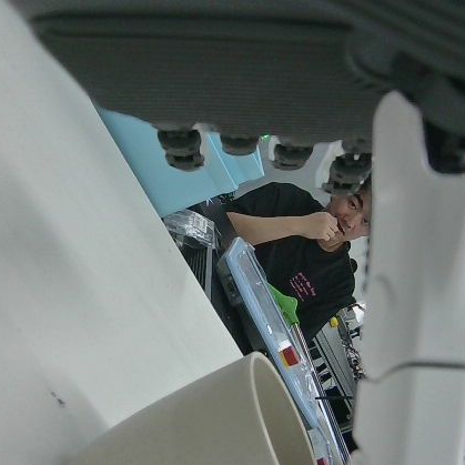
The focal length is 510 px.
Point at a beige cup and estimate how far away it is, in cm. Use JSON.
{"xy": [214, 457], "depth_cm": 19.6}
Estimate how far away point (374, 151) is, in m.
0.084
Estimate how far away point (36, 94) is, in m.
0.390
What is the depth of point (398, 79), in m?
0.074
